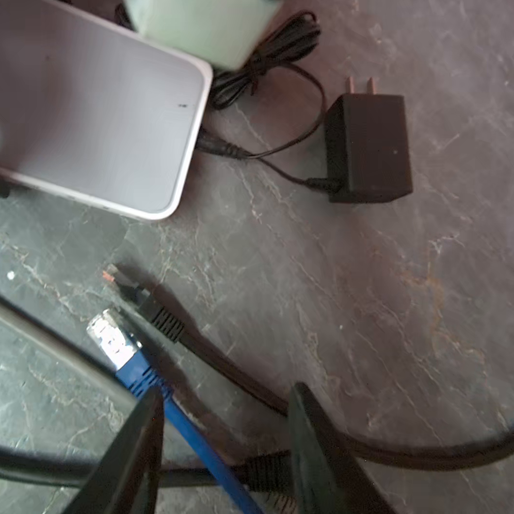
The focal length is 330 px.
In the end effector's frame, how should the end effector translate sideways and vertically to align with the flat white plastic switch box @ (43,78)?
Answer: left: 6.9 cm, up: 7.6 cm
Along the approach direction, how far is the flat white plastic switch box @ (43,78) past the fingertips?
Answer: 7.9 cm
